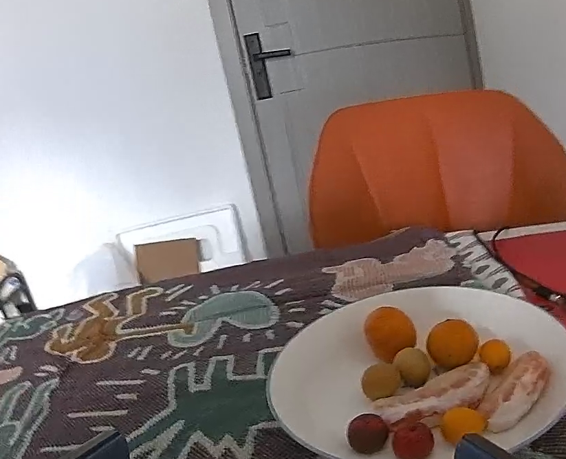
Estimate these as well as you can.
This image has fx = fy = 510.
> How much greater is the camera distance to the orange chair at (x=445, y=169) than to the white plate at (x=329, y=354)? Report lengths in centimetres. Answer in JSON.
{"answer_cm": 50.6}
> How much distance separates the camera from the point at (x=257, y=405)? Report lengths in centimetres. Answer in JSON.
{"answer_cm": 36.2}
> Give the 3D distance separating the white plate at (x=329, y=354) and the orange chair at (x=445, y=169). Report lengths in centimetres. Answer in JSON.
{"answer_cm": 60.2}
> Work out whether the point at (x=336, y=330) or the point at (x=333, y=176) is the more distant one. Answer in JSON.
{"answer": "point at (x=333, y=176)"}
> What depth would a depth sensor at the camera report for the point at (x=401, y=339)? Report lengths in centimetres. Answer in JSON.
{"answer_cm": 36.5}
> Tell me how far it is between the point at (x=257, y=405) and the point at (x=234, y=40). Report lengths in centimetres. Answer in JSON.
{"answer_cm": 156.0}
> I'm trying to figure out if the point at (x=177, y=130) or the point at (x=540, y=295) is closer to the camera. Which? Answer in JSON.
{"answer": "point at (x=540, y=295)"}
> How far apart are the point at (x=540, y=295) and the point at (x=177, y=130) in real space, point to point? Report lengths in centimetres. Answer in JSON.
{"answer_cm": 154.8}
